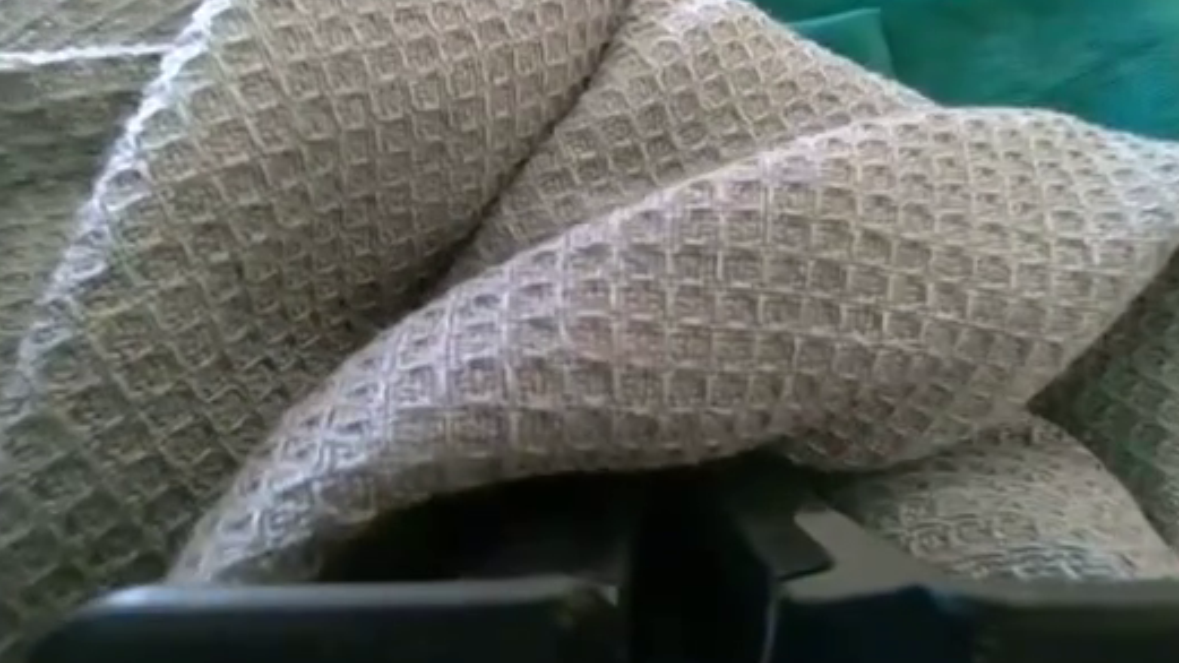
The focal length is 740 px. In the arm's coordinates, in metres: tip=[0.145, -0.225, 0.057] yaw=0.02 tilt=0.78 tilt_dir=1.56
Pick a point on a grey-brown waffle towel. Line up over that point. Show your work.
Grey-brown waffle towel: at (379, 211)
Spot straight below the gripper: (655, 431)
Offset right in the image ≈ -0.037 m
Offset up in the image ≈ 0.019 m
Image right, in the arm's axes = (cos(yaw), sin(yaw)) = (cos(0.02), sin(0.02)) = (1.000, 0.020)
Image up, in the arm's axes = (-sin(yaw), cos(yaw)) = (-0.020, 1.000)
Move = offset right × image right + offset up × image up = -0.037 × (1.000, 0.020) + 0.019 × (-0.020, 1.000) = (-0.037, 0.018) m
Target = tip + move = (0.145, -0.225) + (-0.037, 0.018) = (0.108, -0.207) m
Distance to move = √((-0.037)² + 0.018²) = 0.041 m
Lined up to begin with (within 0.02 m)? 0.041 ≥ 0.02, so no
